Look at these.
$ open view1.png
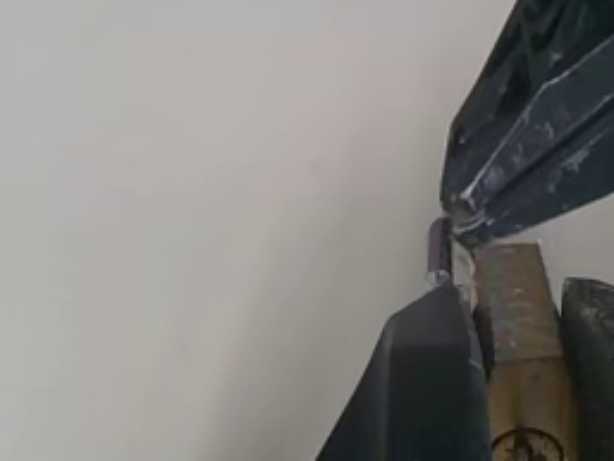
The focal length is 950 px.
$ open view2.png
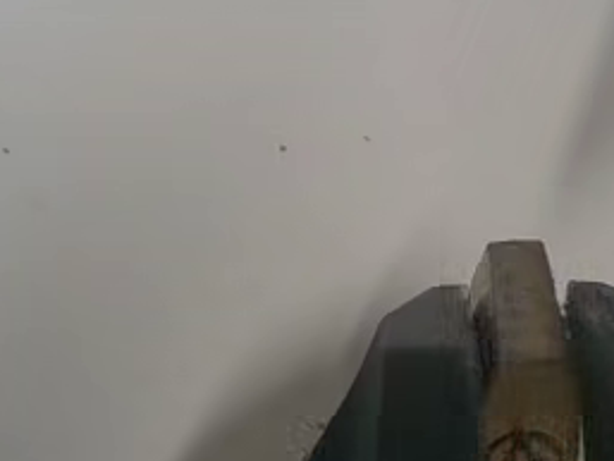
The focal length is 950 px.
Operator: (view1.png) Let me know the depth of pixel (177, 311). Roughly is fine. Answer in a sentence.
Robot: It's roughly 0.30m from the lens.
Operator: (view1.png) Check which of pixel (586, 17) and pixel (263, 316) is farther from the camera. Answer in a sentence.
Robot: Pixel (263, 316) is deeper.
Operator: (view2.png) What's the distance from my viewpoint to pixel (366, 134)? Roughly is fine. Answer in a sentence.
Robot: That's 0.15m.
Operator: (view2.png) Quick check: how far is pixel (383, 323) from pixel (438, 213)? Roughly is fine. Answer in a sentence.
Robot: The distance is about 0.06m.
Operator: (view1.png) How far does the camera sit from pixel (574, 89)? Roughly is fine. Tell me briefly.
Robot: Maybe 0.13m.
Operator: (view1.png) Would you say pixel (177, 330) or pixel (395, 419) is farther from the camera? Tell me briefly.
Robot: pixel (177, 330)
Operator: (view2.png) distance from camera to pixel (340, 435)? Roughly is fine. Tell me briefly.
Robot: Depth: 0.08m.
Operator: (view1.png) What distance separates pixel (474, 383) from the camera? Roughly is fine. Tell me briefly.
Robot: 0.08m from the camera.
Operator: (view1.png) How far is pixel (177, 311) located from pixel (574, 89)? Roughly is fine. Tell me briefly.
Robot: Approximately 0.19m.
